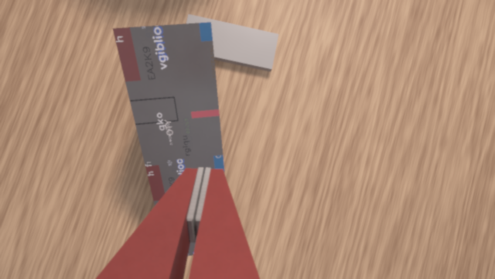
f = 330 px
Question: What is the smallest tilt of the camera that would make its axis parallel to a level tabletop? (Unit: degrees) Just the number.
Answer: 83

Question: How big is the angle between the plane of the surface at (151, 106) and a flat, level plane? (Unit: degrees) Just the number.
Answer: 35

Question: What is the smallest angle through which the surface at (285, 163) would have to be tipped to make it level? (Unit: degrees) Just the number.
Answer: 0

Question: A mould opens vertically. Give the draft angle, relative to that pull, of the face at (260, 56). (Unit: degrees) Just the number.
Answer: 90

